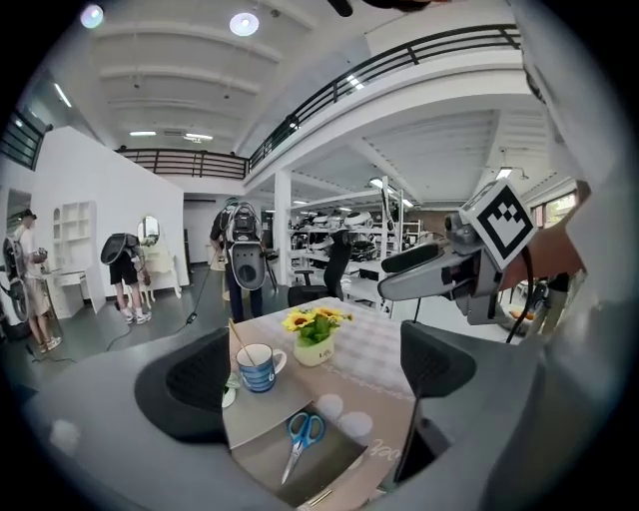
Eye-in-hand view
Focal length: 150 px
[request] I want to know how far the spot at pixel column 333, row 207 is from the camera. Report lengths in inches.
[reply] around 104.0 in
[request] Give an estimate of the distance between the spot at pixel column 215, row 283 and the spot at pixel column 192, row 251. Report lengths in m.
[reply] around 2.449 m
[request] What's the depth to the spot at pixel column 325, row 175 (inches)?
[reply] around 146.0 in
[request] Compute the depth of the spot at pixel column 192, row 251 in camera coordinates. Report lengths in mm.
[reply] around 4259 mm
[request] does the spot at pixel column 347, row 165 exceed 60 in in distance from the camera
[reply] yes
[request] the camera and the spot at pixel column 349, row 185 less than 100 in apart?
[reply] no
